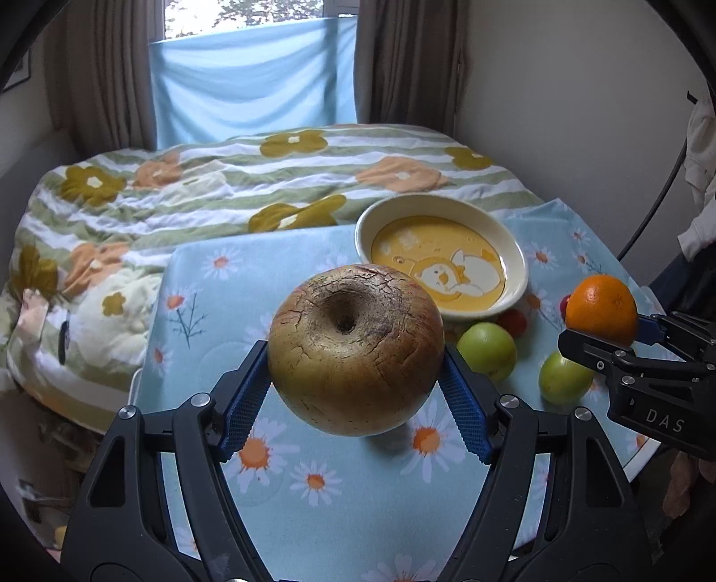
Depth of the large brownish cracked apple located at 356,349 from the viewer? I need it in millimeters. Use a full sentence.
The estimated depth of the large brownish cracked apple located at 356,349 from the camera is 84 mm.

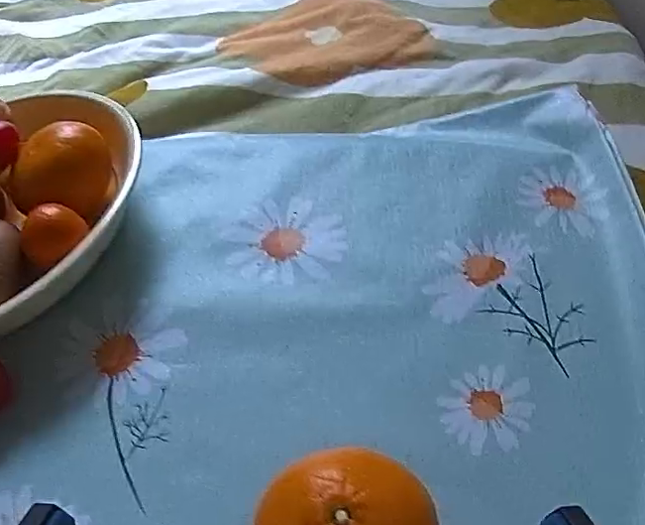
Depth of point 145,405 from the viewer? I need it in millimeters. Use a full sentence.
The estimated depth of point 145,405 from the camera is 244 mm.

